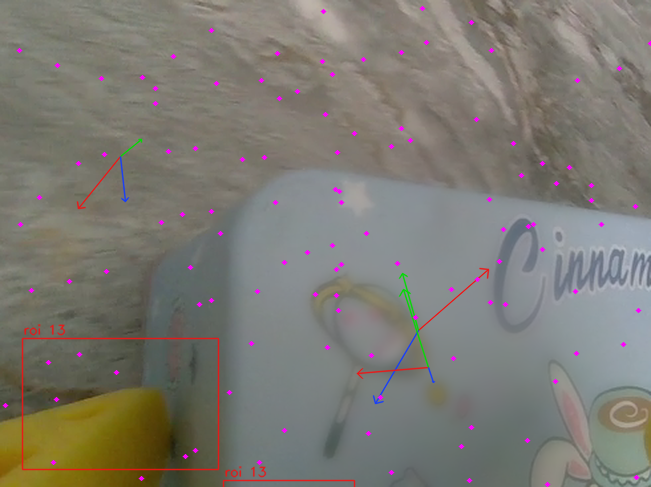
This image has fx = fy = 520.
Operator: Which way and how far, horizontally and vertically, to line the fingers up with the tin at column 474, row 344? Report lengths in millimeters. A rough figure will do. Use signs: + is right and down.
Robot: [13, -11]
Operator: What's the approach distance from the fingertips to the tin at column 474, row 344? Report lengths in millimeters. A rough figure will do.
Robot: 6
